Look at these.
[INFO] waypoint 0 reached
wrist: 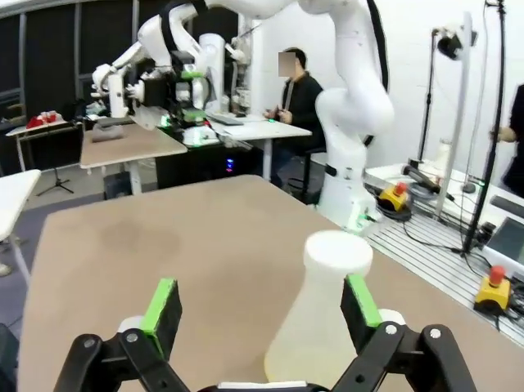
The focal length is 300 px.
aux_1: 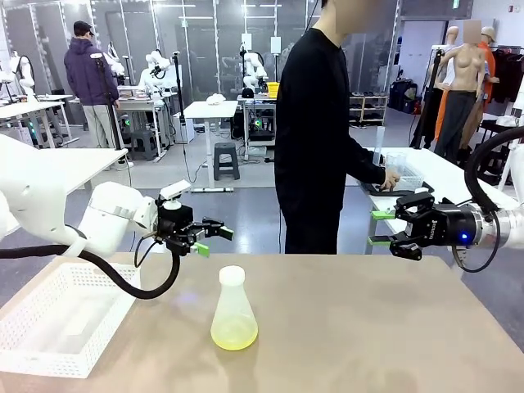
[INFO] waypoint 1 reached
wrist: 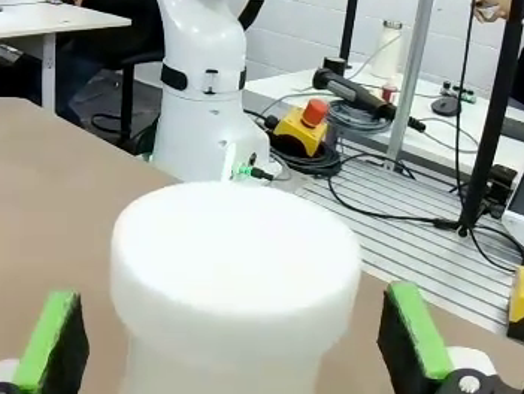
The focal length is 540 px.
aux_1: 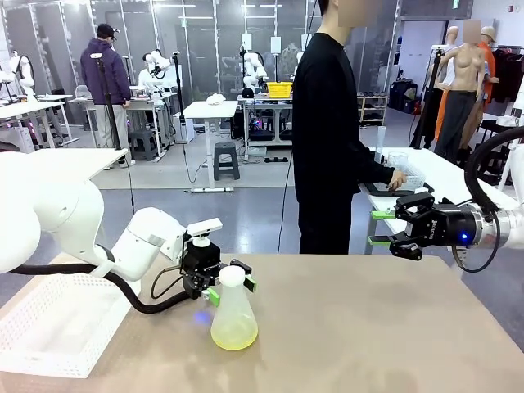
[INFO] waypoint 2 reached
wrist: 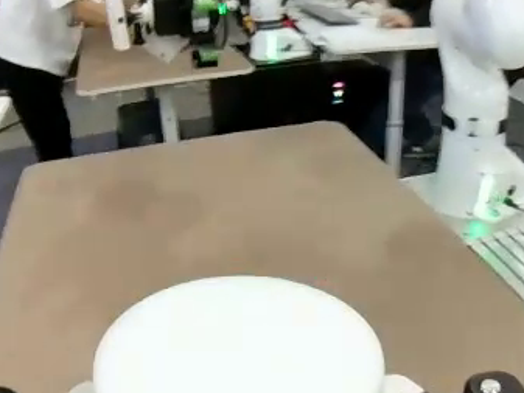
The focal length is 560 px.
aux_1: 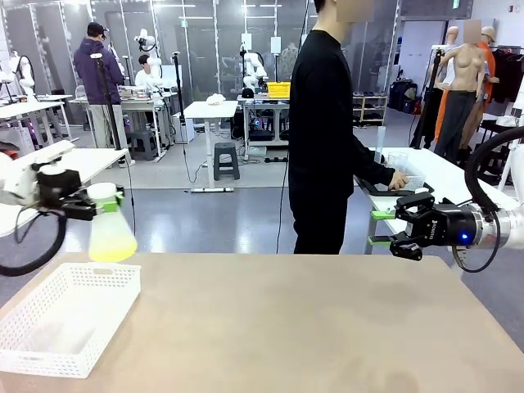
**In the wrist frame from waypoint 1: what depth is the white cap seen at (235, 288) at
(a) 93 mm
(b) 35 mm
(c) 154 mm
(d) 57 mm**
(a)

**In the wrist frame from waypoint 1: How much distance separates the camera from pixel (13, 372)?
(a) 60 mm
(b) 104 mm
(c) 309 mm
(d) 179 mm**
(b)

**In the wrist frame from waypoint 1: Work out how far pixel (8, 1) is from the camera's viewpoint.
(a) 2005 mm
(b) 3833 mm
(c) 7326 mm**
(a)

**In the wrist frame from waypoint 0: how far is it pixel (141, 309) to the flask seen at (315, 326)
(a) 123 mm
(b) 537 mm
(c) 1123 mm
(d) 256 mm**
(d)

